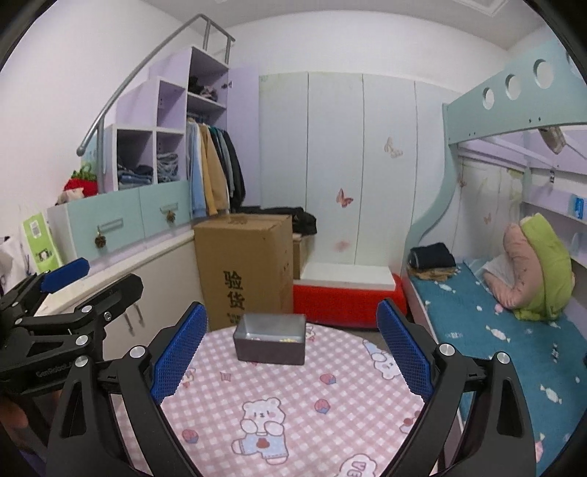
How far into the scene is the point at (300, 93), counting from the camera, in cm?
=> approx. 142.2 centimetres
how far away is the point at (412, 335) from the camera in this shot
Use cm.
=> approx. 7.9 centimetres
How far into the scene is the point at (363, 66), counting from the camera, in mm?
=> approx. 1244 millimetres
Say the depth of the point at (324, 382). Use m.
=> approx. 0.376 metres
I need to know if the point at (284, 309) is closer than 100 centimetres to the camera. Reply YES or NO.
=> NO
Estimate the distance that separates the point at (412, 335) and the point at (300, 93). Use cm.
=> approx. 177.8 centimetres
